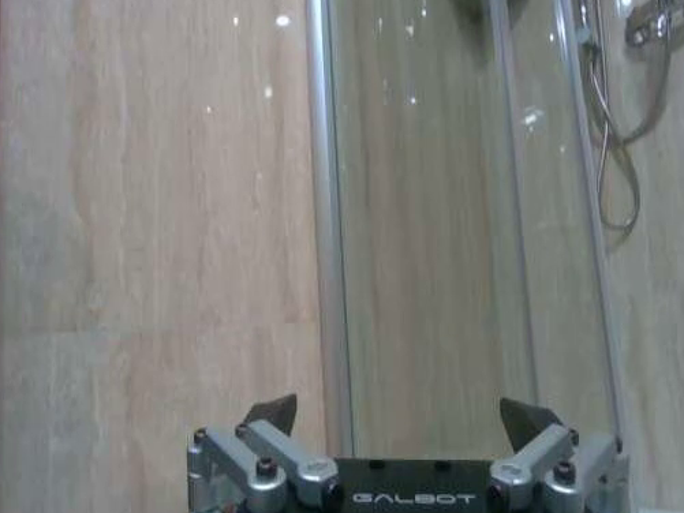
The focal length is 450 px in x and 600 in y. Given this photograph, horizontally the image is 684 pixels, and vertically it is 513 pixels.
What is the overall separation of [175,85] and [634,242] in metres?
1.21

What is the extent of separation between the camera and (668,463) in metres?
1.10

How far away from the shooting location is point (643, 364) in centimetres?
115.7

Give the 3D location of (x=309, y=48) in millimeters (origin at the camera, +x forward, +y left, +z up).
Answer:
(893, 63, 310)

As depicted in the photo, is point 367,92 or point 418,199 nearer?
point 418,199

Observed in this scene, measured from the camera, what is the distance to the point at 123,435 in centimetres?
56.4

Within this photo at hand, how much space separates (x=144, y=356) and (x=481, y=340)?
1.543ft

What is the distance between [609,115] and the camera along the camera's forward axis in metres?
1.28

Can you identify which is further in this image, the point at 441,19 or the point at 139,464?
the point at 441,19

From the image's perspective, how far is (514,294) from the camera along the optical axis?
62.6cm

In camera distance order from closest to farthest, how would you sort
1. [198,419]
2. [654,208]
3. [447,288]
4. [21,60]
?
[21,60]
[198,419]
[447,288]
[654,208]

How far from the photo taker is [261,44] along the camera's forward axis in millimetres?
812

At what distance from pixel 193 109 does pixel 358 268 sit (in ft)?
1.10

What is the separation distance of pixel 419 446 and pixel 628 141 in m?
1.02

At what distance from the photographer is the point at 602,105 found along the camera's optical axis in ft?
4.22

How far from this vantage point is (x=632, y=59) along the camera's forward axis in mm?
1252

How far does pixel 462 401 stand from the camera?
0.67 meters

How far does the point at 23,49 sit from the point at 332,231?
47.4 cm

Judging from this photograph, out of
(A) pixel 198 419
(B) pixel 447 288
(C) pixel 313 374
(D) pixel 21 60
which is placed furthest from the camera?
(C) pixel 313 374

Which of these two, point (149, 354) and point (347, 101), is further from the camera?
point (347, 101)

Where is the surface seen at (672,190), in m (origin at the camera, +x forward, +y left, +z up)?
(1.158, -0.919, 0.139)

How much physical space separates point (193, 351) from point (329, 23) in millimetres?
547

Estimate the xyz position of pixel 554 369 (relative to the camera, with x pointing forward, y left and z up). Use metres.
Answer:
(0.588, -0.295, -0.117)
